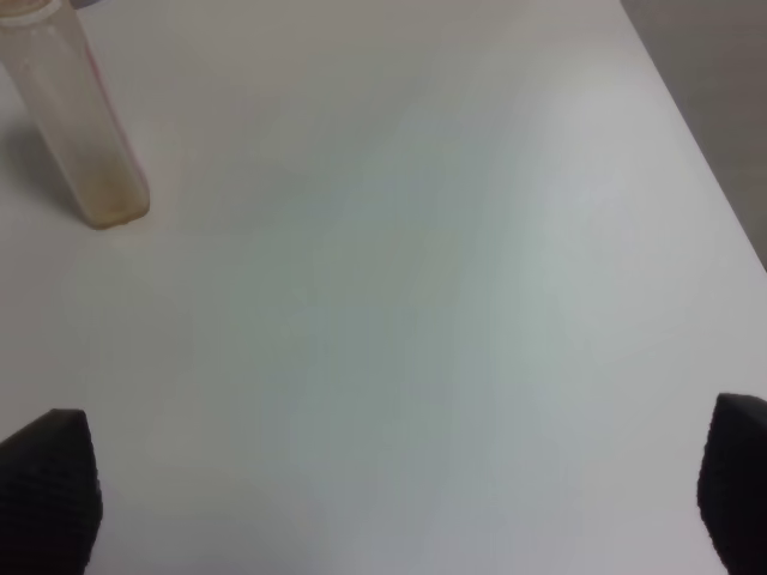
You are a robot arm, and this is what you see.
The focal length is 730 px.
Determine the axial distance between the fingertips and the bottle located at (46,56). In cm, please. 28.3 centimeters
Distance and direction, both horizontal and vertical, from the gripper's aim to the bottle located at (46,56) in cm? 16.1 centimeters to the left, 3.9 centimeters up
